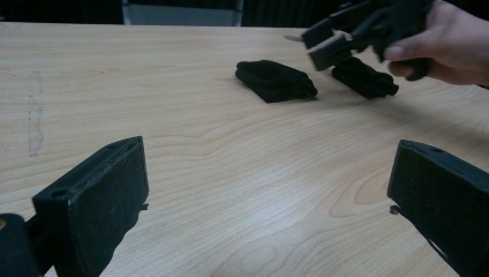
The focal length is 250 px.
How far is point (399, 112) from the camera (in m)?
0.344
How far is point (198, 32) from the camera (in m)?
0.496
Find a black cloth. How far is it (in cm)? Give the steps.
Position in the image: (280, 83)
Edge pixels: (242, 81), (311, 81)
Size in pixels = 311 - 242 = 69 px
True size ≈ 8.9 cm
Distance from the camera = focal length · true size / size in pixels = 250 · 8.9 / 69 = 32.2 cm
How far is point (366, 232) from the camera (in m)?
0.173
